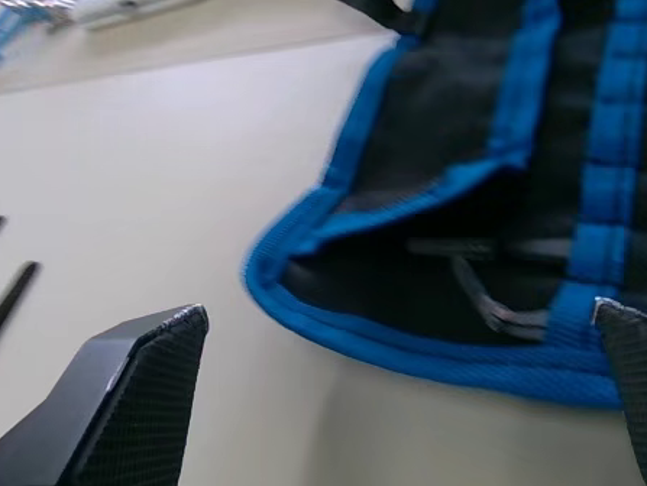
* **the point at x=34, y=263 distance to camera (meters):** 0.26
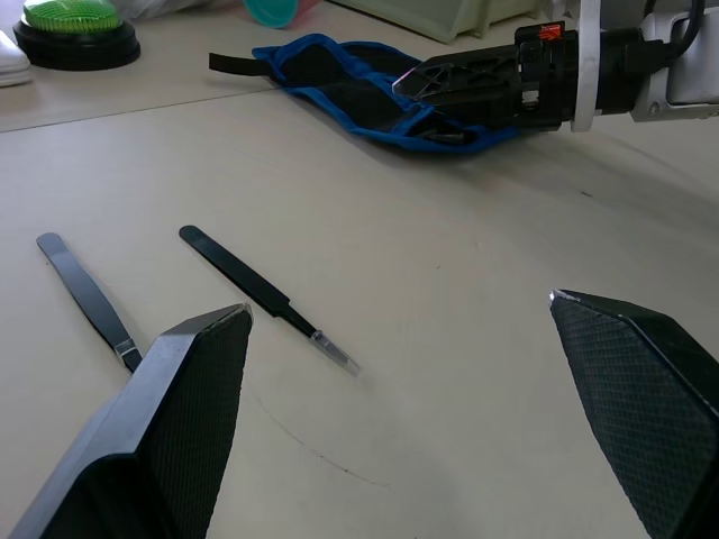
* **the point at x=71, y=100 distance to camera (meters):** 0.29
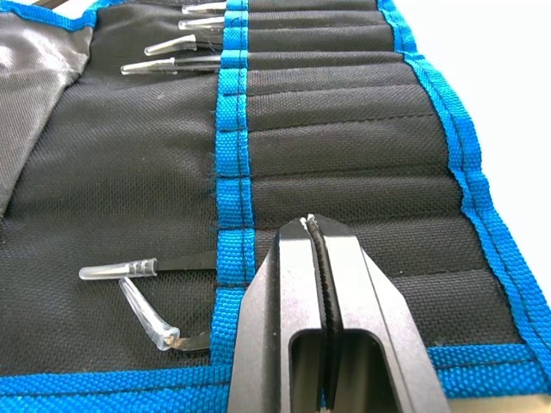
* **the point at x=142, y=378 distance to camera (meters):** 0.08
